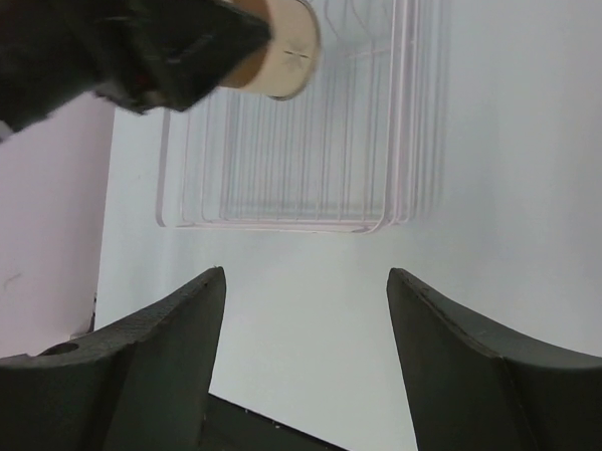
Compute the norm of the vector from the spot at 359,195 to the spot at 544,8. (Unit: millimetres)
250 millimetres
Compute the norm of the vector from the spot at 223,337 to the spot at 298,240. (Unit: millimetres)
191 millimetres
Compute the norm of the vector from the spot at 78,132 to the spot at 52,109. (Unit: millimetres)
686 millimetres
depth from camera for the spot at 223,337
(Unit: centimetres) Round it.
57 centimetres
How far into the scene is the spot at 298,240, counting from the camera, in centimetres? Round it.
50 centimetres
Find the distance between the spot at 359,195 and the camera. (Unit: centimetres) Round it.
46 centimetres
